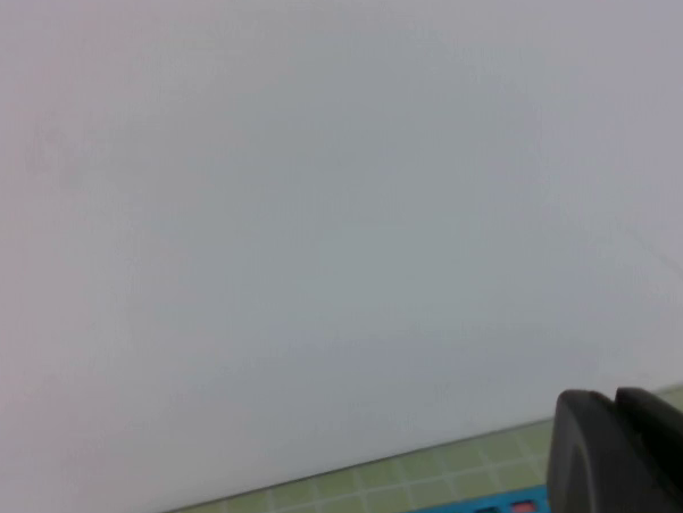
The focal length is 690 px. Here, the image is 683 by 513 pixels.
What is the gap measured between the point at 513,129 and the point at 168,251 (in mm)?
308

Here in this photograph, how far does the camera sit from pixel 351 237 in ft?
1.982

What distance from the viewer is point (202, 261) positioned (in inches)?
22.86

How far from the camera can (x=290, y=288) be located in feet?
2.017

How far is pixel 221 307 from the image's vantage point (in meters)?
0.608

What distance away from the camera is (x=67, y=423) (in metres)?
0.629

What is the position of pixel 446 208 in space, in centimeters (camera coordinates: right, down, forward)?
(9.3, -4.3, 61.5)

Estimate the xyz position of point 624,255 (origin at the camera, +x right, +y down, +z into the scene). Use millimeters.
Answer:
(286, -1, 702)

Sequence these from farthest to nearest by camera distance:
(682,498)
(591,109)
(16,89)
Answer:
(591,109), (16,89), (682,498)

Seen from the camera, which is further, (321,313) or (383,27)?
(321,313)

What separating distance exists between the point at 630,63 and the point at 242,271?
0.374 meters

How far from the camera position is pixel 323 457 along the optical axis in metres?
0.747

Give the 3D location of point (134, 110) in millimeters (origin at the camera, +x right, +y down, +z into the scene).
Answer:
(-150, -106, 506)

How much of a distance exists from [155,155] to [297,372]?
0.256 metres

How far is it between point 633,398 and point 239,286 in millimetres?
510

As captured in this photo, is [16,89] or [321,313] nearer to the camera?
[16,89]

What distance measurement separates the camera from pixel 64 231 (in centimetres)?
53.8

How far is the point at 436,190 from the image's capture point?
1.979 ft

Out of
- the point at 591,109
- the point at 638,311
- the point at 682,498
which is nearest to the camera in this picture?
the point at 682,498

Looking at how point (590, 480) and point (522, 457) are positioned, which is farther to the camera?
point (522, 457)

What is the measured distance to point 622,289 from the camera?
72.6 cm

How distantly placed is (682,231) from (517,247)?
18.5 centimetres

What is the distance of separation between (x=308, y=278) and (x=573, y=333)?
1.023ft
